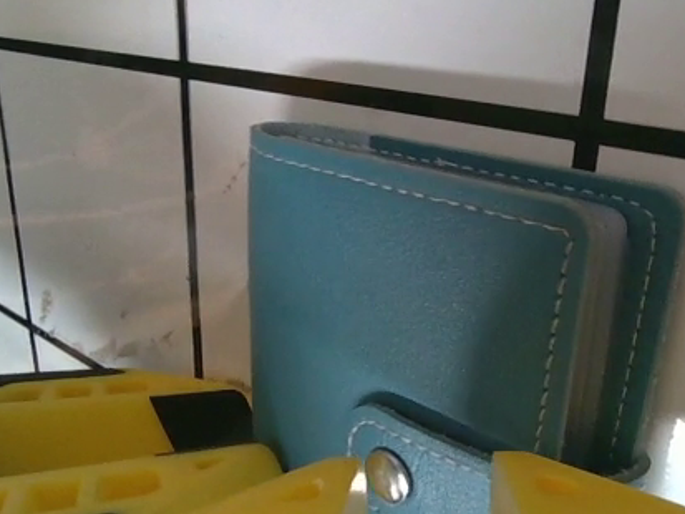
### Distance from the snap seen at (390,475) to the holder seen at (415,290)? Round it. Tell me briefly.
~3cm

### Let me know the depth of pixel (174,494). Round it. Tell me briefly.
12cm or so.

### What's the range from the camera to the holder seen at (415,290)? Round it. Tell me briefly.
Depth: 10cm.

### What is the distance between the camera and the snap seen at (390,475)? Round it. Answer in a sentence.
The depth is 11cm.

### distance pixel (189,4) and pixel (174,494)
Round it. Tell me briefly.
10cm or so.

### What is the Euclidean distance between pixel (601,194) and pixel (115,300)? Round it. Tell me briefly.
Around 16cm, point to point.

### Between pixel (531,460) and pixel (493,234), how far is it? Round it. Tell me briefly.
Approximately 3cm.

